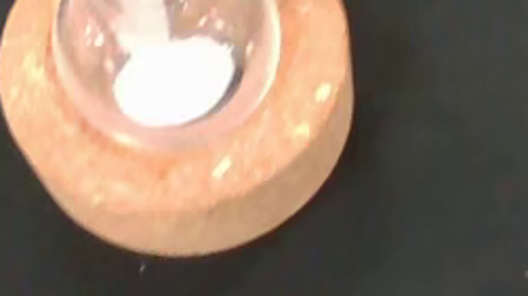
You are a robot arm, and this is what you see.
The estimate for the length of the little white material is 26 mm.
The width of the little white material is 17 mm.
